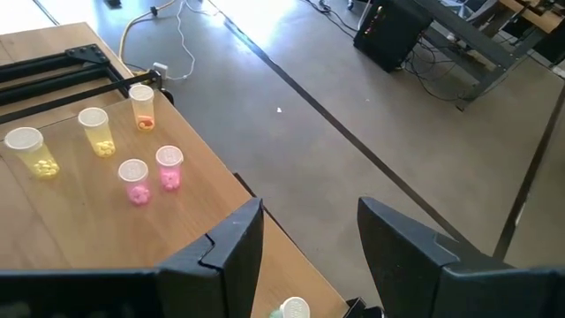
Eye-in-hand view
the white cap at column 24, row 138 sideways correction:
left 26.4 cm
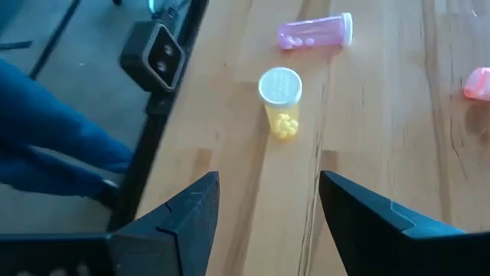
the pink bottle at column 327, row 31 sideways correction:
right 5.7 cm
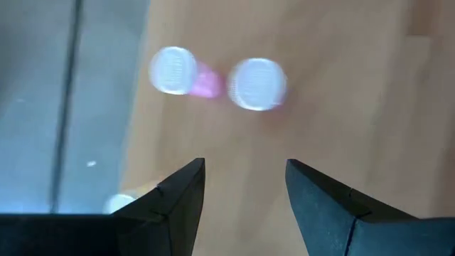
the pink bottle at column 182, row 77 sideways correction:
left 3.6 cm
